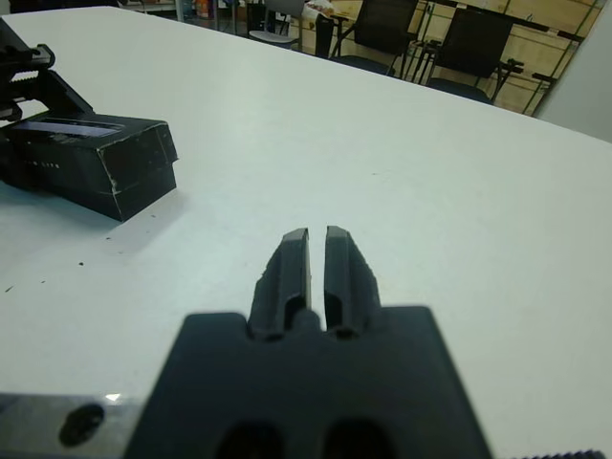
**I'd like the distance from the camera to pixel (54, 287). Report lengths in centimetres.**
The image puts pixel (54, 287) at a depth of 13.7 cm.

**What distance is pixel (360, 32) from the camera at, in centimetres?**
In camera coordinates, pixel (360, 32) has a depth of 242.0 cm.

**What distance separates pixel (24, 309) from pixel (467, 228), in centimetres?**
The segment joining pixel (24, 309) and pixel (467, 228) has a length of 28.0 cm.

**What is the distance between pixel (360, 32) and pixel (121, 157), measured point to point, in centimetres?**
The distance from pixel (360, 32) to pixel (121, 157) is 291.3 cm.

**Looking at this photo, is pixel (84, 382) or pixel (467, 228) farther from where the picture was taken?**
Between pixel (84, 382) and pixel (467, 228), the more distant from the lens is pixel (467, 228).

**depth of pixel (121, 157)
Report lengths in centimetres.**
Pixel (121, 157) has a depth from the camera of 15.8 cm.

